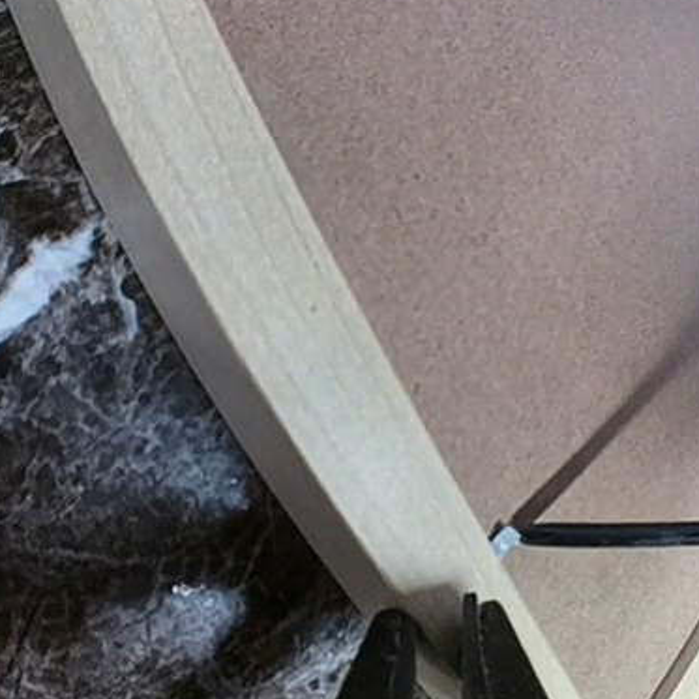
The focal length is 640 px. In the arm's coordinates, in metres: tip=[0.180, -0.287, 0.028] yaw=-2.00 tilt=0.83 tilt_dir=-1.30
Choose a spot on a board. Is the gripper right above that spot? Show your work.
Board: pixel (467, 141)
Going straight down, the gripper lands at: (439, 629)
Error right in the picture ~ 0.016 m
Error up in the picture ~ 0.082 m
Picture right, in the arm's axes = (cos(yaw), sin(yaw)) = (cos(-2.00), sin(-2.00)) = (-0.416, -0.909)
Picture up, in the arm's axes = (-sin(yaw), cos(yaw)) = (0.909, -0.416)
Move = error right * picture right + error up * picture up = 0.016 * (-0.416, -0.909) + 0.082 * (0.909, -0.416) = (0.068, -0.049) m
Target = tip + move = (0.180, -0.287) + (0.068, -0.049) = (0.248, -0.336) m
Distance to move = sqrt(0.068**2 + (-0.049)**2) = 0.084 m
Lined up (within 0.02 m)? 0.084 >= 0.02, so no
